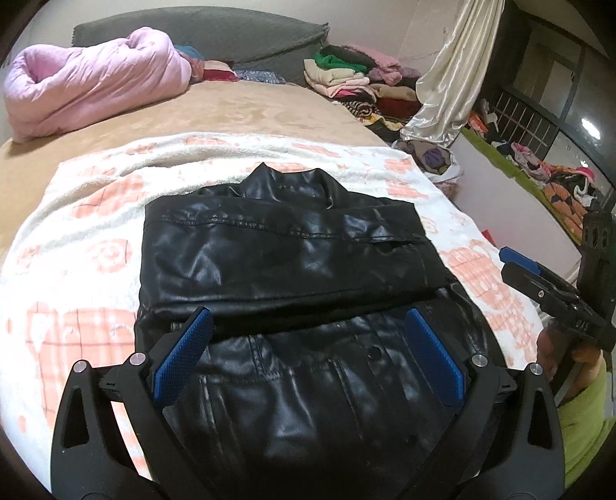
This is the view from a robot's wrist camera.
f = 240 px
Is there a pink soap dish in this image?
No.

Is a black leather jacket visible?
Yes.

